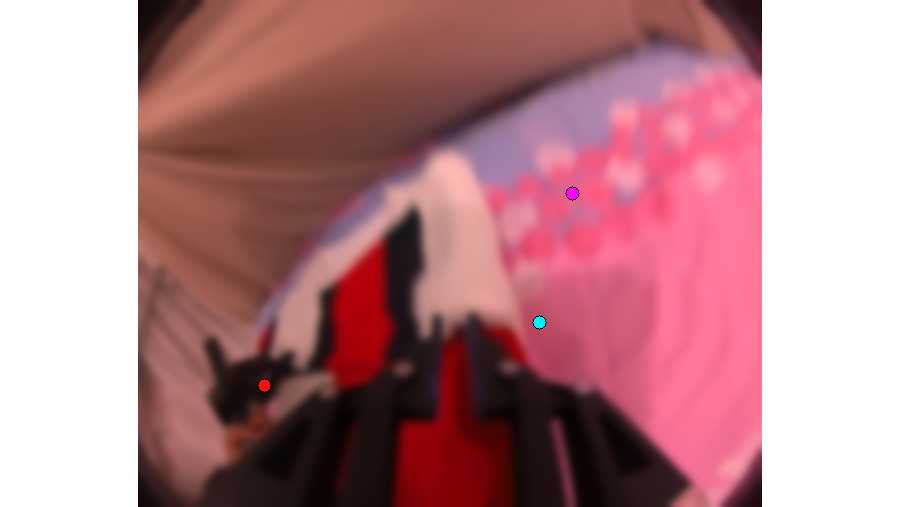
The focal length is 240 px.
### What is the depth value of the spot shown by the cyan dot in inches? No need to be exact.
~6in

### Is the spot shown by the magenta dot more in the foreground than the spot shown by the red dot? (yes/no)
yes

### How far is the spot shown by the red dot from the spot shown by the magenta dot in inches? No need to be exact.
~20in

